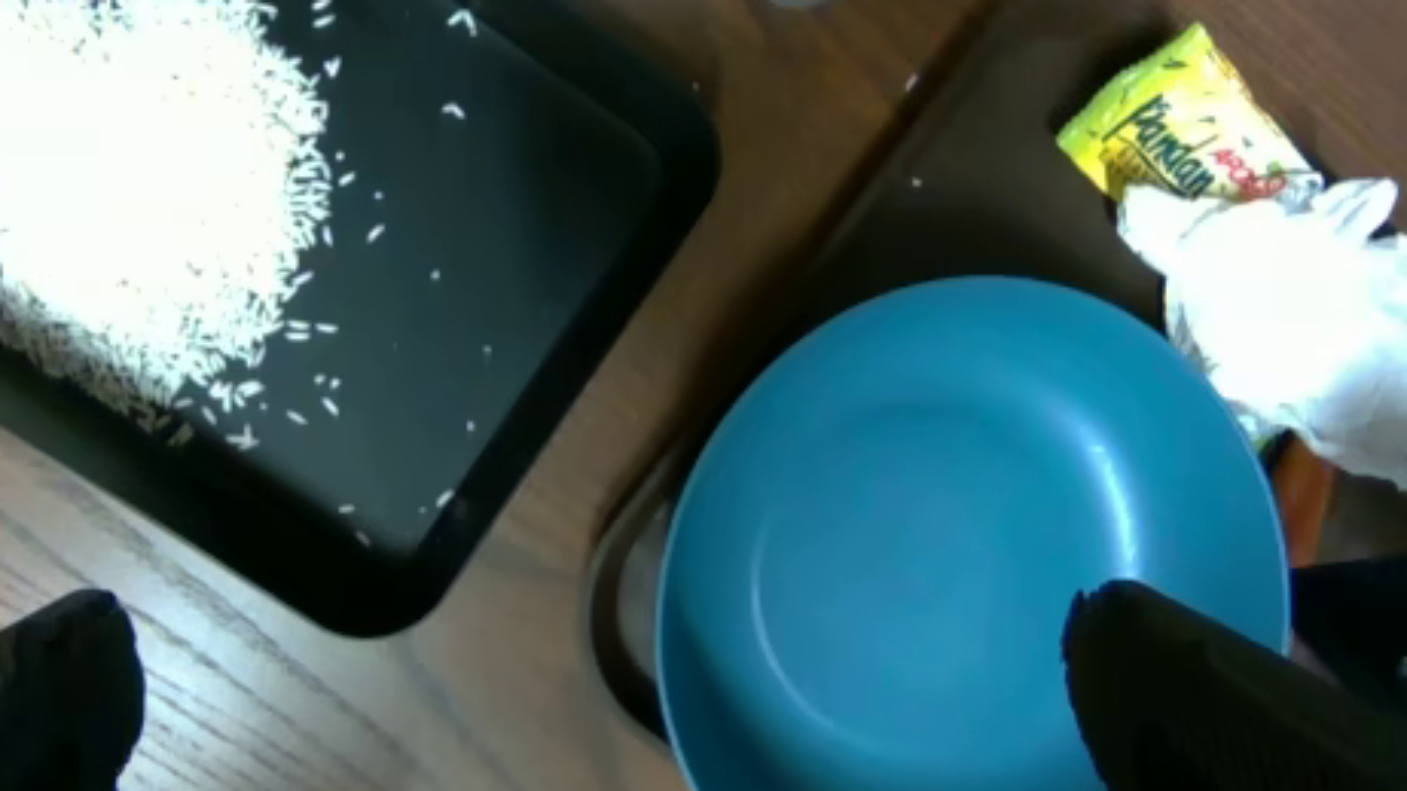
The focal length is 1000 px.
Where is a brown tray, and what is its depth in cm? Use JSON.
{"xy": [978, 206], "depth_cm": 34.6}
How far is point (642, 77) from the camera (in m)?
0.328
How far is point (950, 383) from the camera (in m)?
0.334
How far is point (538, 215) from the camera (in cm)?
32.5
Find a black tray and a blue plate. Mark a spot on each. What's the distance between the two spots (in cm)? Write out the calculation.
Black tray: at (532, 200), depth ≈ 32.5 cm
Blue plate: at (978, 456), depth ≈ 34.0 cm
Offset in the image plane ≈ 17.5 cm
Depth offset = 34.0 − 32.5 = 1.5 cm
Total distance = √(offset in the image plane² + depth offset²) = √(17.5² + 1.5²) = 17.6 cm
